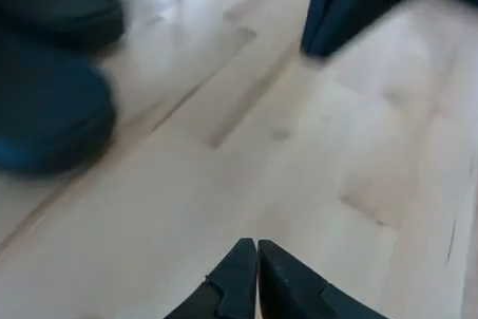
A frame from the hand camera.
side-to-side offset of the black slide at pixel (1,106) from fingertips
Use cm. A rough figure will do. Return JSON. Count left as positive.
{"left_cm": 13}

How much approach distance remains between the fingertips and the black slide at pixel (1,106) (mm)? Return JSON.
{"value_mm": 96}

